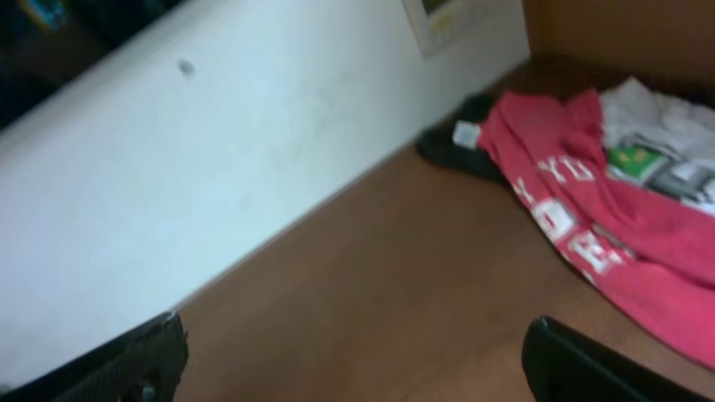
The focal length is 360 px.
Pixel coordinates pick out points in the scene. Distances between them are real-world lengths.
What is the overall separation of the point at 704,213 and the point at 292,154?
555 mm

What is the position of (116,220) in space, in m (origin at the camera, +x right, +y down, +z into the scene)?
(-0.394, 0.035, 0.596)

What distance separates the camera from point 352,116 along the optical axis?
66.1 centimetres

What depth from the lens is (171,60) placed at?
20.23 inches

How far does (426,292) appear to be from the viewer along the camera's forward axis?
1.603 ft

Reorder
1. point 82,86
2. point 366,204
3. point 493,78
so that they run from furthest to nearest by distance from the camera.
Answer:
point 493,78 > point 366,204 > point 82,86

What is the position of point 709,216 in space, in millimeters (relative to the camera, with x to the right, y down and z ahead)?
(349, 16, 352)

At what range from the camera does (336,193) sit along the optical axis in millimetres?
729

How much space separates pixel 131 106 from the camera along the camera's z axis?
0.52 meters

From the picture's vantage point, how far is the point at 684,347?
0.32m

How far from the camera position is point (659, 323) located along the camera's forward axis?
0.34 m

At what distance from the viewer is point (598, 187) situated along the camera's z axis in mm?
427

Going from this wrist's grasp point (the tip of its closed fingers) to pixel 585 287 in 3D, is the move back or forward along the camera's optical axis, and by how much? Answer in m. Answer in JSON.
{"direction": "forward", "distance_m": 0.304}

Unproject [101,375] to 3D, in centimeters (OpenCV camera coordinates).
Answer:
(-4.5, 3.1, 6.3)

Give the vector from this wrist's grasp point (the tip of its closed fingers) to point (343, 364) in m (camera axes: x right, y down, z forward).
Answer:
(-0.014, 0.182, 0.379)

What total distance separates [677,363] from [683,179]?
190 millimetres

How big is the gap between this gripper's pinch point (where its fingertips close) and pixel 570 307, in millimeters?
389

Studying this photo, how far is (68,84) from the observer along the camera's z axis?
49.6 cm

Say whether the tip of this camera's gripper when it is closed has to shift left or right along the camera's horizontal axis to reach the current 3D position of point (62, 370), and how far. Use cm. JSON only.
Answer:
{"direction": "left", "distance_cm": 5.1}

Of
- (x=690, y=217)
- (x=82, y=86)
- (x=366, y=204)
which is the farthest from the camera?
(x=366, y=204)

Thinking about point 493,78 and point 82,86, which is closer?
point 82,86

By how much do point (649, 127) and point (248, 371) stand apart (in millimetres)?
646

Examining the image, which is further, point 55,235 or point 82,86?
point 55,235

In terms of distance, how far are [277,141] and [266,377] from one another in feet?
1.23

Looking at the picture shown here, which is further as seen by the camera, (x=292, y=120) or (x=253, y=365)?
(x=292, y=120)

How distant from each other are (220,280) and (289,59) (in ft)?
1.45

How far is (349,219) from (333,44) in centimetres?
29.8
